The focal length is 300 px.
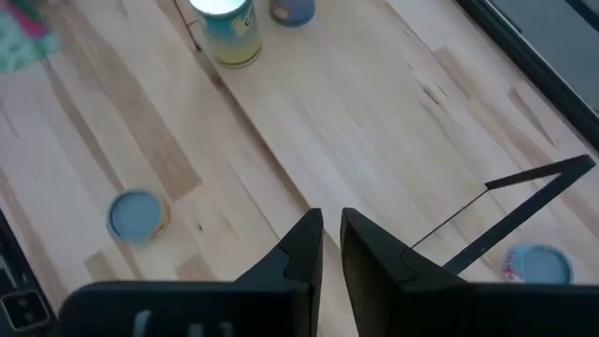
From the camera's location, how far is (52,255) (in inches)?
15.12

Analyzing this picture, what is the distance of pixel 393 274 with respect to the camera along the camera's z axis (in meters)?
0.062

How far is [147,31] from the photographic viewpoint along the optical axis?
1.523 feet

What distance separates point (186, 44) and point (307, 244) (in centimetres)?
47.3

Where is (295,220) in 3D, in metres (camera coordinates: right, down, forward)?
(-0.010, 0.067, 0.406)

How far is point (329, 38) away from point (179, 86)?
0.228 metres

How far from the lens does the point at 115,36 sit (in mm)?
460

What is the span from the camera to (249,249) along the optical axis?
15.56 inches

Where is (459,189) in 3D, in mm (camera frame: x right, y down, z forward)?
(194, 24, 378)

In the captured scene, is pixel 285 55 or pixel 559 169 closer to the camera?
pixel 559 169

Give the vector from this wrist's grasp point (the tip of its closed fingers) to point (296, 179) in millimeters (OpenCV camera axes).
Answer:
(-19, -7, 265)

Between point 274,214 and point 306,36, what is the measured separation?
0.248 m

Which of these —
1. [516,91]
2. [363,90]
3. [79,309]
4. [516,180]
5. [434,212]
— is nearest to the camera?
[79,309]

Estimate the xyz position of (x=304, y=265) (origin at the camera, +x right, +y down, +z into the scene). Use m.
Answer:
(0.000, 0.021, 0.066)

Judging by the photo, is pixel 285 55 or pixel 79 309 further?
pixel 285 55

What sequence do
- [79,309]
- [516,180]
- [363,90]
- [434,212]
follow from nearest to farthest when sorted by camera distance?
[79,309] → [516,180] → [434,212] → [363,90]

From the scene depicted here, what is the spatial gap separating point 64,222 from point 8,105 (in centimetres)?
19.4

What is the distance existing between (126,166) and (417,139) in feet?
1.283

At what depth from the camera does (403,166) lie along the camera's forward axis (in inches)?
15.08

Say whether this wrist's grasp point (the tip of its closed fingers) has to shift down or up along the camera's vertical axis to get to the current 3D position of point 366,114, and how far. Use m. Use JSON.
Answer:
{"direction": "up", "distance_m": 0.091}

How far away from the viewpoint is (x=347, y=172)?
0.378 meters

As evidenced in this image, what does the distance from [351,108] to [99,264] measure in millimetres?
380

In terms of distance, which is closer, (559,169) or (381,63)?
(559,169)

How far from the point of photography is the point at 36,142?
417 mm

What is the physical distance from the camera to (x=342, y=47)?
42.1cm

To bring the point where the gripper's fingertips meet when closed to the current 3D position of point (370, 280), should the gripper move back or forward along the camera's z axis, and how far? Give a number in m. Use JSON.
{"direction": "back", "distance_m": 0.036}

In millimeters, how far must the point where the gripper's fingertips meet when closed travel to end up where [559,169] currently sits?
272
